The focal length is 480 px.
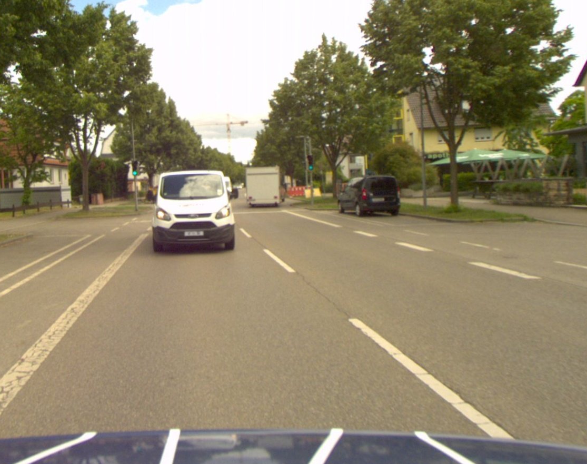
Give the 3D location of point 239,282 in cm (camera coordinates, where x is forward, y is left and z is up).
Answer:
(833, 102, -86)

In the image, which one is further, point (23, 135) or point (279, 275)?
point (23, 135)

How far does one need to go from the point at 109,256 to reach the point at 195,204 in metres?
2.51

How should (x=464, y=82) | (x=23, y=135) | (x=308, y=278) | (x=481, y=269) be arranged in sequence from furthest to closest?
(x=23, y=135) → (x=464, y=82) → (x=481, y=269) → (x=308, y=278)

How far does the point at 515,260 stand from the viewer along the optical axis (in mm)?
11116

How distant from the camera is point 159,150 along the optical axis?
2136 inches

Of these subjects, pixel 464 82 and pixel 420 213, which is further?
pixel 420 213

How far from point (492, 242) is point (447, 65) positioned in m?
6.29

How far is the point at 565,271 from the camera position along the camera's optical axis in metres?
9.95

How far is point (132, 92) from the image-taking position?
25.1 metres

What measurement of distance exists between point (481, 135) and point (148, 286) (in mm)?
48190

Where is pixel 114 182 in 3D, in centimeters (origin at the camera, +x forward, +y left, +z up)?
(4929, 1985, 531)

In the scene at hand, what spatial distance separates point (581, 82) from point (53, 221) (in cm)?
3077

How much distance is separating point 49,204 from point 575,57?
2778 centimetres

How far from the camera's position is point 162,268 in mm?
9719

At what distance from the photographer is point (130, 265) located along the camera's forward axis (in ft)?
32.7

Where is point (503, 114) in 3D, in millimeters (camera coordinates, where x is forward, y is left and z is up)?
(21654, -7954, 4842)

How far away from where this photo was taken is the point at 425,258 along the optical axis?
11.2 m

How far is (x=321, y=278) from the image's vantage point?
8952 millimetres

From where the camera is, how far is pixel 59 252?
1189 centimetres

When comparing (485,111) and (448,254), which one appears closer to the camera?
(448,254)

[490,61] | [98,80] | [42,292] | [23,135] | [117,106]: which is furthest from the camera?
[23,135]

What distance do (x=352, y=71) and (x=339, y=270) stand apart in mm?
28828
